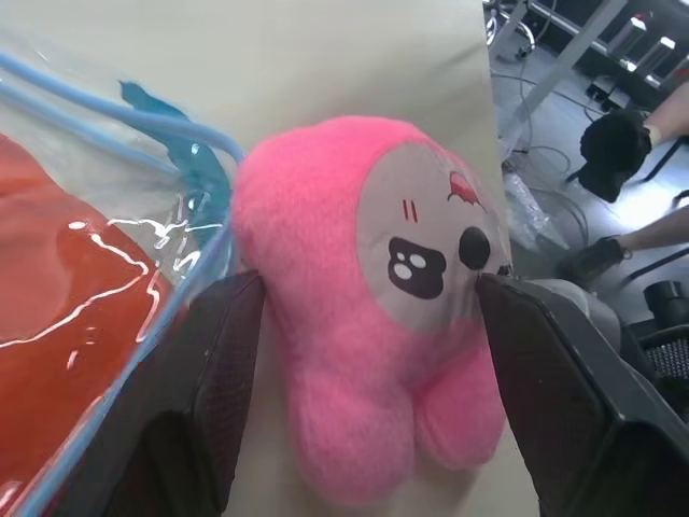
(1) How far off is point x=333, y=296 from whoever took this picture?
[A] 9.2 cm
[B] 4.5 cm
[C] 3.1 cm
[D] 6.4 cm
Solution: A
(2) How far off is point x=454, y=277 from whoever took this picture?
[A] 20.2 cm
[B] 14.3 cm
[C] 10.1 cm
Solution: C
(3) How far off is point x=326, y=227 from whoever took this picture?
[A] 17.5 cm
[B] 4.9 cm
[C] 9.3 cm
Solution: C
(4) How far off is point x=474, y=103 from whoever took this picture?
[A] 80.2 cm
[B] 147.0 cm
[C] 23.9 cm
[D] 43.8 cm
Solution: C
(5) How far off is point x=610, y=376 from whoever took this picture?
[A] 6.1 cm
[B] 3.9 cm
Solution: A
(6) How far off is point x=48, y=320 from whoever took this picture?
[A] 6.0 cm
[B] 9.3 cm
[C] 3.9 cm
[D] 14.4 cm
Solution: B
